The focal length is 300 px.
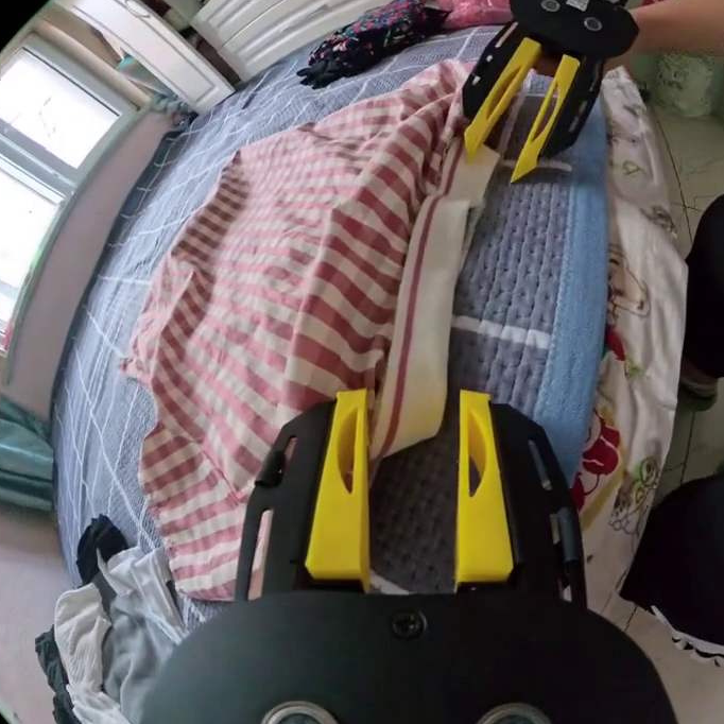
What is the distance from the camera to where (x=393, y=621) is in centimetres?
4.2

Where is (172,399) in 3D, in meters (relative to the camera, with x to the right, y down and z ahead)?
(-0.218, 0.037, 0.307)

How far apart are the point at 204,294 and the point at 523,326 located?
0.402m

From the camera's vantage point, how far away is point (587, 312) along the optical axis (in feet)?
0.509

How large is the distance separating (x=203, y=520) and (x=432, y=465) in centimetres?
23.8

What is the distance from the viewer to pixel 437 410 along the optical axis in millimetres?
175

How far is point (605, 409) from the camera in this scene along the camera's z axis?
0.141 m

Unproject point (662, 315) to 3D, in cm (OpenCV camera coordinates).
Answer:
(21.1, -4.1, 14.2)

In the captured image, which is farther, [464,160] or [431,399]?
[464,160]

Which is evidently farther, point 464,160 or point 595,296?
point 464,160

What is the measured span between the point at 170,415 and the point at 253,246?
241 millimetres

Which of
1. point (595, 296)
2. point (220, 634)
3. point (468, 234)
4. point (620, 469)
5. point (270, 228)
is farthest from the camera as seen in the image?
point (270, 228)

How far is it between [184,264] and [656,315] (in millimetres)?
592

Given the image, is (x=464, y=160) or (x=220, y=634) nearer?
(x=220, y=634)

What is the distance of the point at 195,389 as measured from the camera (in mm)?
313

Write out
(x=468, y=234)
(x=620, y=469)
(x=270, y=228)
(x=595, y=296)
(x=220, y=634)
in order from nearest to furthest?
(x=220, y=634) < (x=620, y=469) < (x=595, y=296) < (x=468, y=234) < (x=270, y=228)

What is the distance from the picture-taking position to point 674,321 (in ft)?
0.451

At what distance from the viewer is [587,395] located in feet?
0.461

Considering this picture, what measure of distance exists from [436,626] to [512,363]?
162mm

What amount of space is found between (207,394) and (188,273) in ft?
0.795

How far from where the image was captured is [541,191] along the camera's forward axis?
202 mm

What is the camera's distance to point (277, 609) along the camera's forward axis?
0.045 metres

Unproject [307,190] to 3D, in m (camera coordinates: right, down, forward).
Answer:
(-0.082, -0.237, 0.382)
